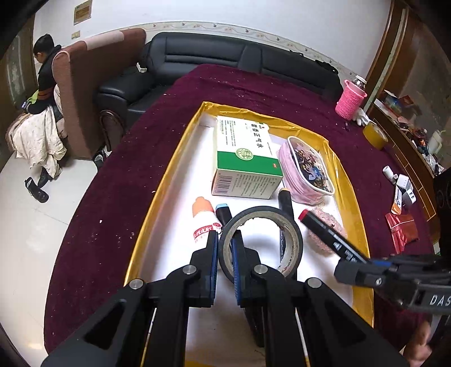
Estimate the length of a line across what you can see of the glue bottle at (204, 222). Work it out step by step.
Physical span ≈ 2.2 cm
Edges: (194, 223), (219, 222)
Span in pixels = √((219 - 194)² + (223 - 222)²) = 25 px
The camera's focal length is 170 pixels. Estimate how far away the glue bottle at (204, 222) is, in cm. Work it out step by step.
Distance = focal length · physical span / span in pixels = 170 · 2.2 / 25 = 15.0 cm
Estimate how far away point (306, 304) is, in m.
0.058
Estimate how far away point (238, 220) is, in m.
0.114
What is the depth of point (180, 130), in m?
0.248
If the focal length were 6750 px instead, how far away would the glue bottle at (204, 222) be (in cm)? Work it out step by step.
Distance = focal length · physical span / span in pixels = 6750 · 2.2 / 25 = 594.0 cm
